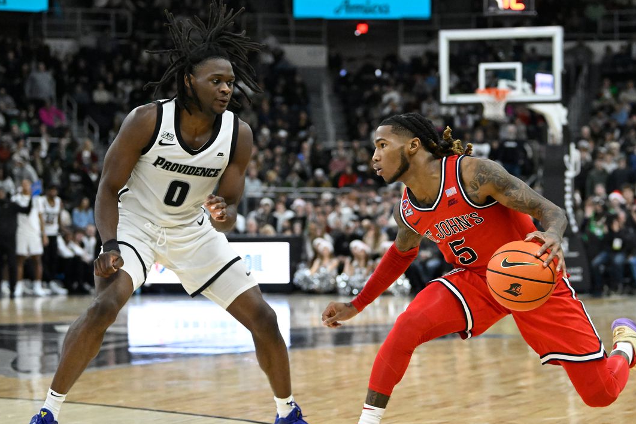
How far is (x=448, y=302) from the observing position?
182 inches

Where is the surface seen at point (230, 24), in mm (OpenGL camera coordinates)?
(-508, 1084, -5441)

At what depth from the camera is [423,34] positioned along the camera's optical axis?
2750 cm

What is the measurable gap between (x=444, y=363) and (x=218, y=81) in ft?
12.8

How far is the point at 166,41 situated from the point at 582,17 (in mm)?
11499

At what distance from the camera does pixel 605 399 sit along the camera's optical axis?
4.61 metres

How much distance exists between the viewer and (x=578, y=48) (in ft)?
77.7

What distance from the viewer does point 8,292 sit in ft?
50.5

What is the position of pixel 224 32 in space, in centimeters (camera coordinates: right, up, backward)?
(-54, 103, -537)

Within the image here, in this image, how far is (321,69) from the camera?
86.6 ft

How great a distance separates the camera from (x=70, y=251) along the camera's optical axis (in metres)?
16.1

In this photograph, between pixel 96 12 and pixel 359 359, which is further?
pixel 96 12

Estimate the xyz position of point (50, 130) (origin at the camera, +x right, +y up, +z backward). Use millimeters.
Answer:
(-5570, 1698, -19506)

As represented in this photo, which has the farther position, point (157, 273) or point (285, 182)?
point (285, 182)

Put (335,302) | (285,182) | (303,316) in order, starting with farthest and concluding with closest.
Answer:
(285,182) → (303,316) → (335,302)

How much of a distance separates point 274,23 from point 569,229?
14.6 metres

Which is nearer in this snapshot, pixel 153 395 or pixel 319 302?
pixel 153 395

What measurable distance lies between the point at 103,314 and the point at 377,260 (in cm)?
1065

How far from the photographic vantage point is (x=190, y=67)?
16.7ft

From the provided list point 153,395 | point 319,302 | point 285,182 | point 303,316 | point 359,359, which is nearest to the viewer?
point 153,395

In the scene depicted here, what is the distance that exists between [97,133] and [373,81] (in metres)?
7.85

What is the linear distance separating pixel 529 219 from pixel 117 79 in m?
18.9

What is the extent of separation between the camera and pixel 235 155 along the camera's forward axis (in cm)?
521
